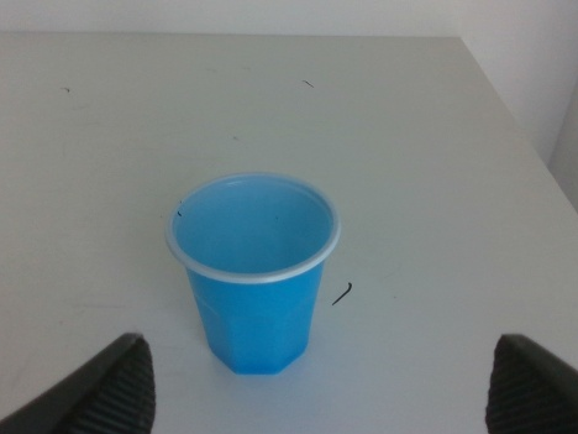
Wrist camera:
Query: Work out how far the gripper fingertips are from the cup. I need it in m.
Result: 0.16 m.
